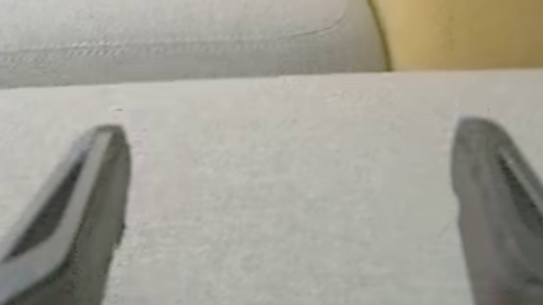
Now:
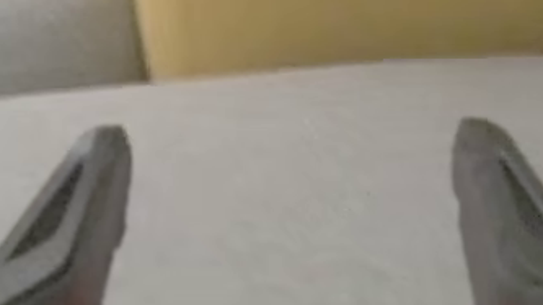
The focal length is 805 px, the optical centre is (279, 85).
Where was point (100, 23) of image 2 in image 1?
[363, 51]
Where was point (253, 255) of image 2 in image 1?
out of view
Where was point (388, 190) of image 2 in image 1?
out of view
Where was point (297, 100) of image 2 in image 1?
out of view
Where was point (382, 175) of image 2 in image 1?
out of view
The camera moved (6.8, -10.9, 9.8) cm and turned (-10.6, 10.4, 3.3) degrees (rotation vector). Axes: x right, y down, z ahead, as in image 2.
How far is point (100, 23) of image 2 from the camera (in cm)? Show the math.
Match in image 1: (363, 51)
Lens distortion: small
Without the rotation = (363, 51) rotated by (10.6, -10.4, -3.3) degrees = (210, -102)
Disparity in y = -102 - 23 = -125 px
Pixels from centre = -102 - 85 = -187 px
Depth = (focal length × move down - pixels from centre × move ahead) / disparity = (805 × (-10.9) - (-187) × 9.8) / (-125) = (-8774.5 - (-1832.6)) / (-125) = -6941.9 / (-125) = 55.5 cm
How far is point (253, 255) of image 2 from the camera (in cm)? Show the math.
Match in image 1: out of view, so can't triangulate
Depth by eye ≈ 30.0 cm
